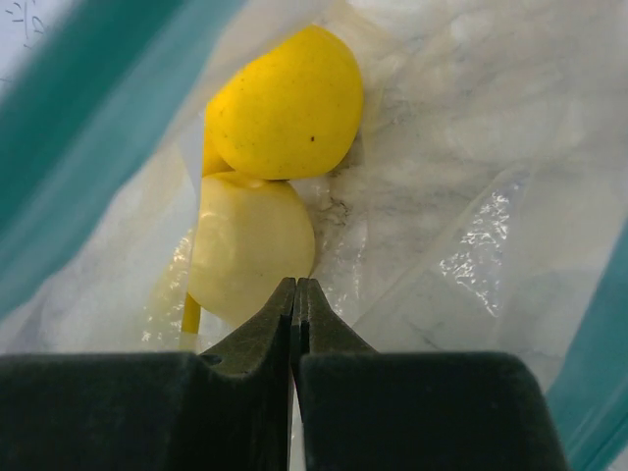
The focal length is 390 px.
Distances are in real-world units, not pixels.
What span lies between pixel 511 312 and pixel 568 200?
5.0 centimetres

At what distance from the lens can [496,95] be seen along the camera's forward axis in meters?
0.175

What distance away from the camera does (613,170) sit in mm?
142

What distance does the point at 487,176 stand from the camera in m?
0.173

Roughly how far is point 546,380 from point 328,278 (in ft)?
0.386

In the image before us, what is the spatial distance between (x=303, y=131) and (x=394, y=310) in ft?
0.329

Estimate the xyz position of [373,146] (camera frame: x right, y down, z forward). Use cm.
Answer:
(3.2, -5.1, 21.7)

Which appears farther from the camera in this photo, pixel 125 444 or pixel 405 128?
pixel 405 128

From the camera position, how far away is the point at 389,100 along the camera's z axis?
21.4 cm

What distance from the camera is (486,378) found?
3.3 centimetres

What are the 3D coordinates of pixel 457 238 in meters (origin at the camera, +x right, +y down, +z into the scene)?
(0.066, 0.001, 0.178)

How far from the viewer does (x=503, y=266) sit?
163 millimetres

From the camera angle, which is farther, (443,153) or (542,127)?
(443,153)

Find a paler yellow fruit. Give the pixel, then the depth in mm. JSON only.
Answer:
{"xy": [250, 245], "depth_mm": 198}

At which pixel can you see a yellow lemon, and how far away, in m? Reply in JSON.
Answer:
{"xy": [285, 103], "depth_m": 0.186}

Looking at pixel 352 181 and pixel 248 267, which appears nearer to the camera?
pixel 248 267

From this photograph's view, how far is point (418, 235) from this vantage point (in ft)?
0.629

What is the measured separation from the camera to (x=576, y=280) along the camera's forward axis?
5.71 inches

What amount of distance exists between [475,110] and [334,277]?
113 millimetres
